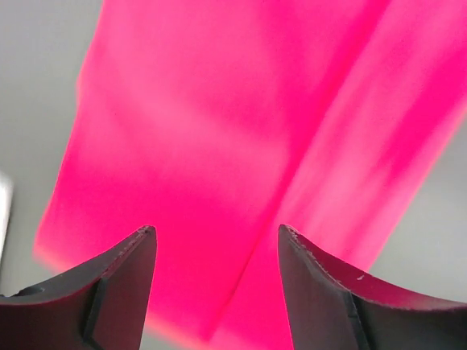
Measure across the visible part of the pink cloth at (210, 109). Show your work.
Real size ≈ 32.7 cm
Opposite edges: (92, 43), (399, 215)
Apparent size = √((399 − 92)² + (215 − 43)²) = 352 px
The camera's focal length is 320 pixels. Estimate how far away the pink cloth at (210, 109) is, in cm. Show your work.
Depth = focal length × real size ÷ apparent size = 320 × 32.7 ÷ 352 = 29.7 cm
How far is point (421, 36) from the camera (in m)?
0.241
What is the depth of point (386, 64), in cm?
25.0
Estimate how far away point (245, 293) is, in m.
0.310
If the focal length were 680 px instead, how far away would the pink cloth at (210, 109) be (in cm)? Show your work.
Depth = focal length × real size ÷ apparent size = 680 × 32.7 ÷ 352 = 63.2 cm
